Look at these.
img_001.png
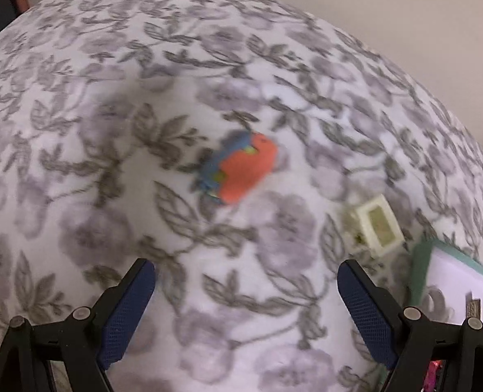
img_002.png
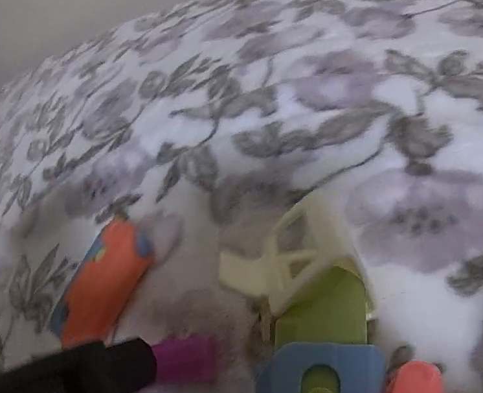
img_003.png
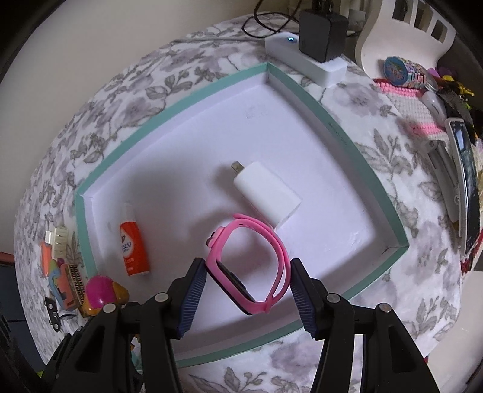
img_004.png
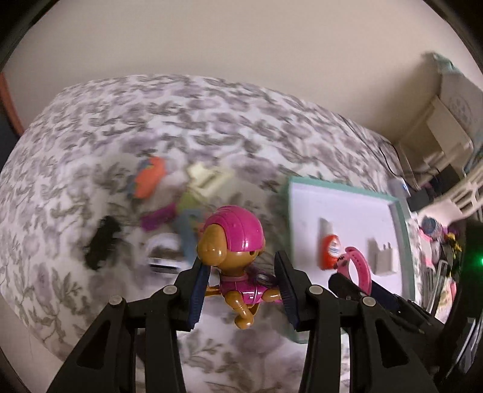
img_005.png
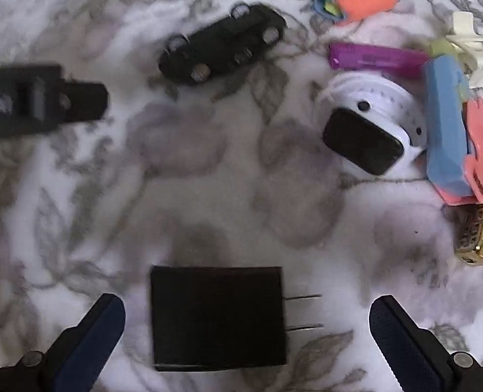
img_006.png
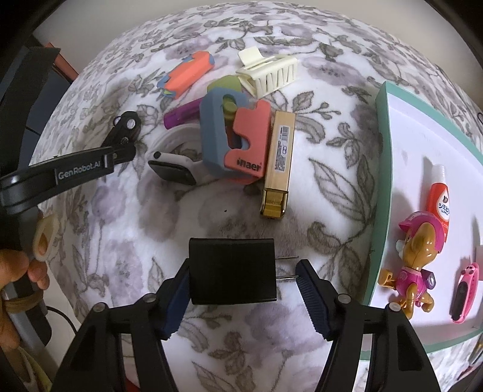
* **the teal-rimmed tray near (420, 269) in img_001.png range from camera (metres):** 0.203
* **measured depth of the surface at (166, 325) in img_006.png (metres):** 0.062
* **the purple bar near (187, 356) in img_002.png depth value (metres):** 0.158
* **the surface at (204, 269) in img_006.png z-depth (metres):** 0.101
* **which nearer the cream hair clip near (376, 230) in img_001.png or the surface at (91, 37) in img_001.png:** cream hair clip near (376, 230) in img_001.png
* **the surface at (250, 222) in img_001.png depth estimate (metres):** 0.213
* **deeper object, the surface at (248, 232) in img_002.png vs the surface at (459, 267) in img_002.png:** surface at (248, 232) in img_002.png
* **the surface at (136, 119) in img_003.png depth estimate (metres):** 0.208
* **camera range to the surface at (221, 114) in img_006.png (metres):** 0.113
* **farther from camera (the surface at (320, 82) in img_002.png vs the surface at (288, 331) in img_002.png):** surface at (320, 82) in img_002.png
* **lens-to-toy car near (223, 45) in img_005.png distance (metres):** 0.145
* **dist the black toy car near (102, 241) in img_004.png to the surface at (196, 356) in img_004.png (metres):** 0.185
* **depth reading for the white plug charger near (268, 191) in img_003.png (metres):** 0.117
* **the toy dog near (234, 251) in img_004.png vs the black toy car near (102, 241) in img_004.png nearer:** toy dog
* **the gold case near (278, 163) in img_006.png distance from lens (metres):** 0.117
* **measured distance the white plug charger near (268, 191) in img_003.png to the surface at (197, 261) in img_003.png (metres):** 0.062
